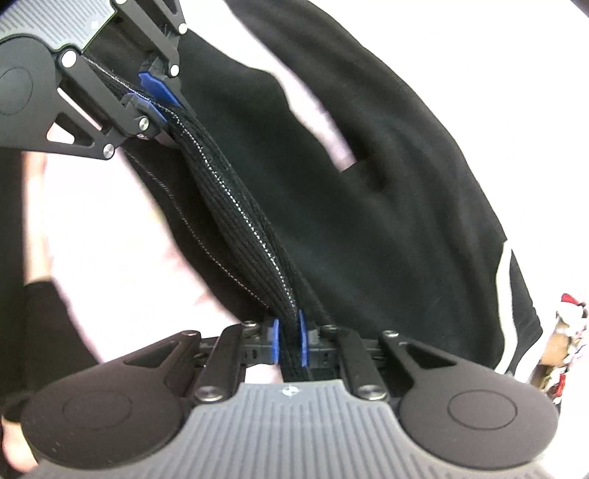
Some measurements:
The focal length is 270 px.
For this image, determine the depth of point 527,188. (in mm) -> 409 mm
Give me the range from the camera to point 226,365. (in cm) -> 6.9 cm
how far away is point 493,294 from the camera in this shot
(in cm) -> 28.3 cm
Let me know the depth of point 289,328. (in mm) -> 120 mm
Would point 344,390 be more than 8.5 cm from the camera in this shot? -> no
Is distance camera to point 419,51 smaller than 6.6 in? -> no
